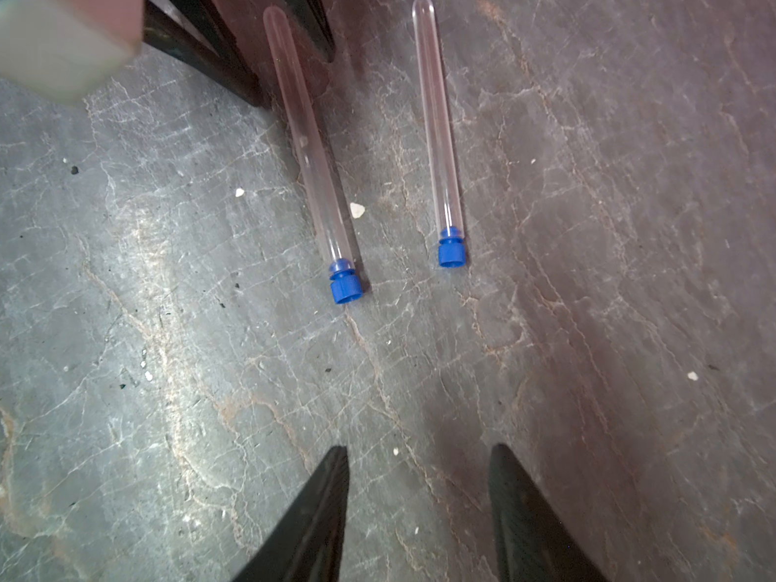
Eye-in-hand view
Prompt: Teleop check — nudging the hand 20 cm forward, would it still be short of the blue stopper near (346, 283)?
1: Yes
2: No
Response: 2

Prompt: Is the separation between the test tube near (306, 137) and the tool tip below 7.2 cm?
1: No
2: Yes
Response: 1

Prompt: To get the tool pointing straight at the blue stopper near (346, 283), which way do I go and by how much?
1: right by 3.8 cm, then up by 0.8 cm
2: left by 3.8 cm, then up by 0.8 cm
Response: 2

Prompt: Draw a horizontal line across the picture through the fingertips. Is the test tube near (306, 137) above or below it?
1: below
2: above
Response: 2

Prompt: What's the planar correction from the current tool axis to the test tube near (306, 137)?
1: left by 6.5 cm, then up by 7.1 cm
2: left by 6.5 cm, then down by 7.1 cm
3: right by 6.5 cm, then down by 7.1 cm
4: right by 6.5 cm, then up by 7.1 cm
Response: 1

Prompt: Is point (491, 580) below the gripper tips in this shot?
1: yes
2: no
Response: 1

